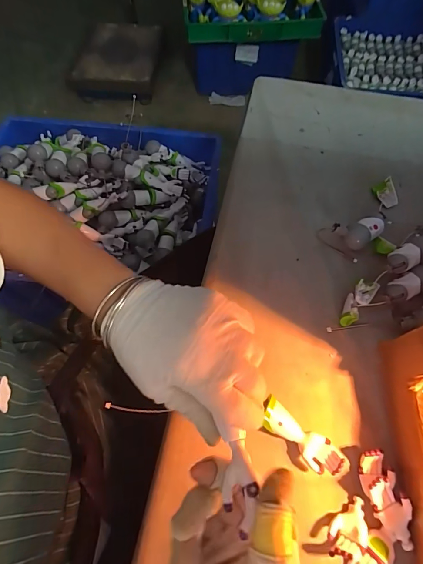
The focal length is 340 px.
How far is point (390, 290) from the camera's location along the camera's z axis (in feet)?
1.42

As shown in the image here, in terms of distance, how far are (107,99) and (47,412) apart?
5.543ft

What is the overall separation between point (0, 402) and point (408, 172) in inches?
24.08

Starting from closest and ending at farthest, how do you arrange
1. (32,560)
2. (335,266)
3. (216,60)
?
(32,560), (335,266), (216,60)

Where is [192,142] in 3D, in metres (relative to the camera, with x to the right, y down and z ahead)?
(-0.044, -0.332, 0.765)

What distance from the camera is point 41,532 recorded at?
10.76 inches

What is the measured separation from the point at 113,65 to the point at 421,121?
156.4cm

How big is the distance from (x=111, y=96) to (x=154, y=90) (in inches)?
9.67

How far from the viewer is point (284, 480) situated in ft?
0.71

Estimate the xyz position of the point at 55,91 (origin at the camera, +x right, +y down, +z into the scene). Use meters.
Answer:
(-0.819, -1.003, 1.679)

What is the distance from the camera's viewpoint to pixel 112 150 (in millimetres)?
796

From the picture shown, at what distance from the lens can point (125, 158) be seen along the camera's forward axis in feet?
2.21

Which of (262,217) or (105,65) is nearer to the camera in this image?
(262,217)

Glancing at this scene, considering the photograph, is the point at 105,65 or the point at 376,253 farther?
the point at 105,65

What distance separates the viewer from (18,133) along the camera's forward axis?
764 mm

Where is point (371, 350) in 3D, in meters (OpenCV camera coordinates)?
(0.197, 0.081, 0.429)

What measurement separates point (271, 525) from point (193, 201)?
62.6cm

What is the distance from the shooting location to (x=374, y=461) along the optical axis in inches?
14.57

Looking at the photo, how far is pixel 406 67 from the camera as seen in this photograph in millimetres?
1314

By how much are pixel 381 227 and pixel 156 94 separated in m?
1.63

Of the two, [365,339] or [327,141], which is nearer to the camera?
[365,339]

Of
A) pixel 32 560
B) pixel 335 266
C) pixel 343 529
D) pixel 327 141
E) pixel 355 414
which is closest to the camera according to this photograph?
pixel 32 560

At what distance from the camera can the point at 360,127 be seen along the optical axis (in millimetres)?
573
